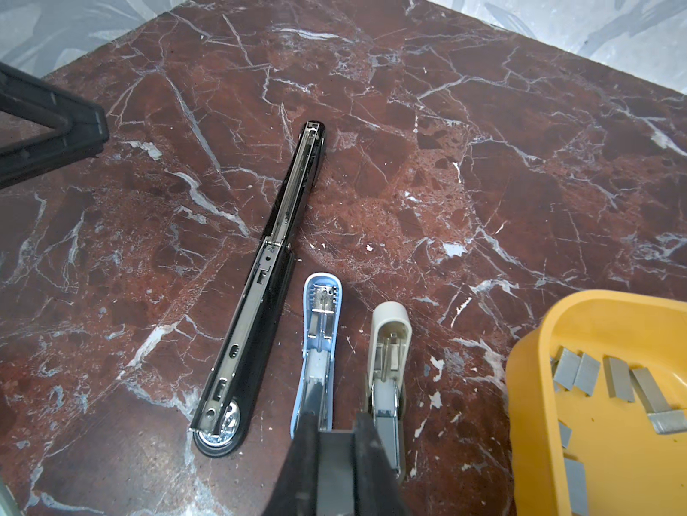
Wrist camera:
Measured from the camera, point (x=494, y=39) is 431 mm away.
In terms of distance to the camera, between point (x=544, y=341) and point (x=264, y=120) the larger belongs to point (x=264, y=120).
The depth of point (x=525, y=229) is 285 mm.
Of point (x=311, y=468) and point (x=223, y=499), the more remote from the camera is point (x=223, y=499).
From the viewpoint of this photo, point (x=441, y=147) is 332 mm away.
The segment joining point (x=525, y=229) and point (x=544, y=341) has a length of 146 mm.
